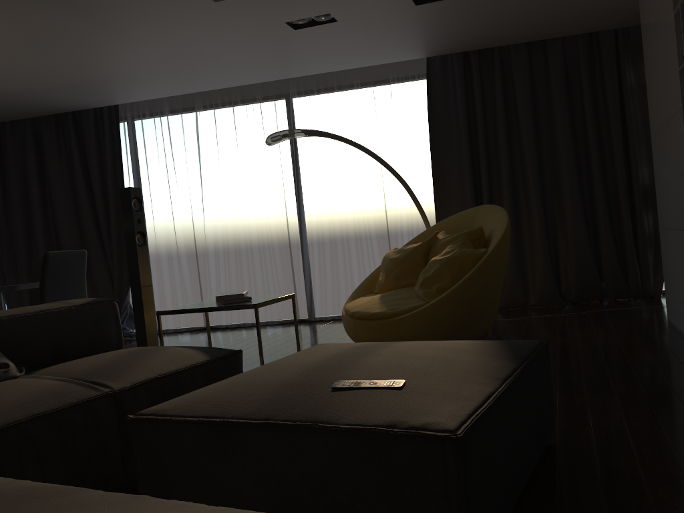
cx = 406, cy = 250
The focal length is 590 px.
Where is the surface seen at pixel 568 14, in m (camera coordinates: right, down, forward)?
(1.32, -1.93, 4.79)

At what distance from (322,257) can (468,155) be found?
1924mm

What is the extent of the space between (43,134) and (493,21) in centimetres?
510

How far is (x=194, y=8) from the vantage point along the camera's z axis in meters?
3.96

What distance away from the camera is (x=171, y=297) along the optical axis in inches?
262

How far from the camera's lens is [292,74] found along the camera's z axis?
5698mm

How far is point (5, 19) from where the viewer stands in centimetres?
384

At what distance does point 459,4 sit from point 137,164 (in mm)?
4238

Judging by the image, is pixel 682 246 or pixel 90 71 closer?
pixel 682 246

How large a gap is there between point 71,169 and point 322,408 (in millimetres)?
6276

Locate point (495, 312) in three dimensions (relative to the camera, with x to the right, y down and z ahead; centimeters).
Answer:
(57, 40, 377)

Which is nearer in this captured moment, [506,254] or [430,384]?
[430,384]

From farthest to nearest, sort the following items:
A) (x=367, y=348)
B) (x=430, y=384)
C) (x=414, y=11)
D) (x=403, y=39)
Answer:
(x=403, y=39)
(x=414, y=11)
(x=367, y=348)
(x=430, y=384)

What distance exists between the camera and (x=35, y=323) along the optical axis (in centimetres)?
265

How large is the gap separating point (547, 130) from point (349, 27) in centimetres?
217

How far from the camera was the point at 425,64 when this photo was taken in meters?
6.09

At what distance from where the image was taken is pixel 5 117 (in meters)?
6.21

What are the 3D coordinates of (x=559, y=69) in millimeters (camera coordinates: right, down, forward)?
(1426, -1686, 5478)

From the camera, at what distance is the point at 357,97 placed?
6.22m

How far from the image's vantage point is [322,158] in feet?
20.7

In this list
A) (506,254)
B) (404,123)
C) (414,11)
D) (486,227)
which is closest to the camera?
(506,254)

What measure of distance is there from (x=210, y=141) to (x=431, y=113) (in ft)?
8.27

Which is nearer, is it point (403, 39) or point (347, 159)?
point (403, 39)
